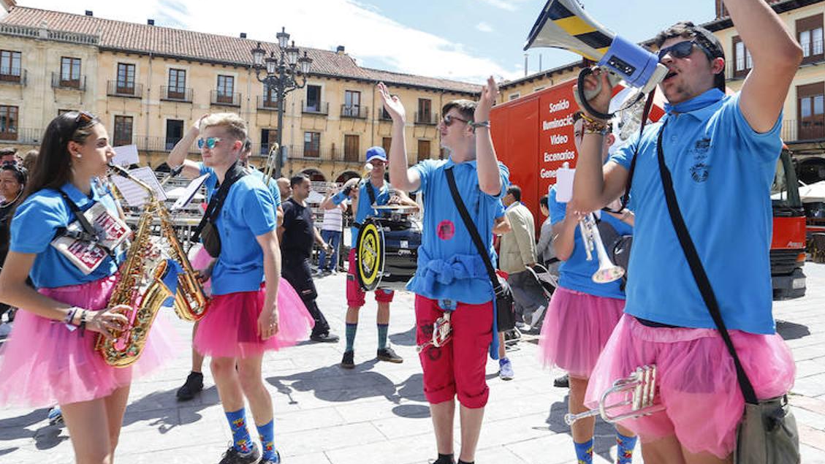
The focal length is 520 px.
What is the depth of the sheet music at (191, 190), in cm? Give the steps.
Edge pixels: (203, 175), (175, 210)
Physical span ≈ 26.6 cm
Span in pixels = √((203 − 175)² + (210 − 175)²) = 45 px
Distance = focal length × physical span / span in pixels = 520 × 26.6 / 45 = 307.4 cm
